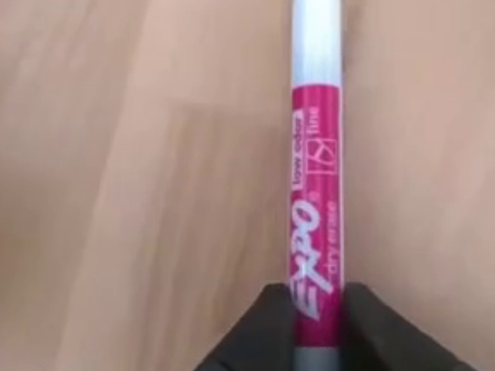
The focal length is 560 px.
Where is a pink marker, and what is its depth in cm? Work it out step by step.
Pixel: (308, 248)
Opposite edges: (290, 242), (343, 243)
Size in pixels = sqrt((343 - 290)^2 + (243 - 242)^2) = 53 px
Physical size: about 1.0 cm
Distance = focal length * physical size / size in pixels = 560 * 1.0 / 53 = 10.6 cm
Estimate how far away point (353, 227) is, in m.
0.12
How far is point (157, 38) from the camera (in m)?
0.13
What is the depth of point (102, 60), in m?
0.13
